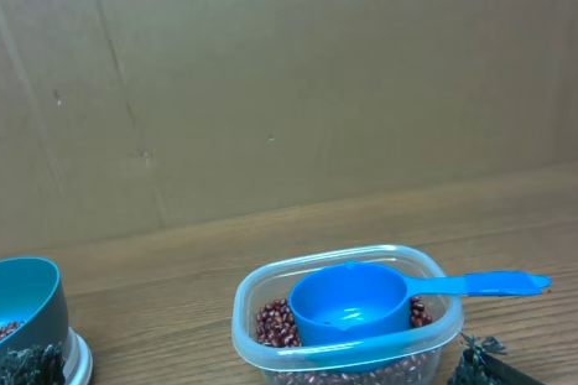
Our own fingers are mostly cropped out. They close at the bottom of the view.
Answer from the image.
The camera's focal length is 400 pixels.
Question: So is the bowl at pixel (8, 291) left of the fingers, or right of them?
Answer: Left

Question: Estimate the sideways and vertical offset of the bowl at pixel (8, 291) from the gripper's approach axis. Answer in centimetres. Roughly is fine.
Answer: Left: 25 centimetres, down: 15 centimetres

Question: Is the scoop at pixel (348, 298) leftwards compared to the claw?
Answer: No

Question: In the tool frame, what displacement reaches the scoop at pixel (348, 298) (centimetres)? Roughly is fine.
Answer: Right: 7 centimetres, down: 13 centimetres, forward: 21 centimetres

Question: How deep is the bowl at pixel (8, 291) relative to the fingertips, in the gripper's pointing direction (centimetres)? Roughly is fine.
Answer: ~25 centimetres

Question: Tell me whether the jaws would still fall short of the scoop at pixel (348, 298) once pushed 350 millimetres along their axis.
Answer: No

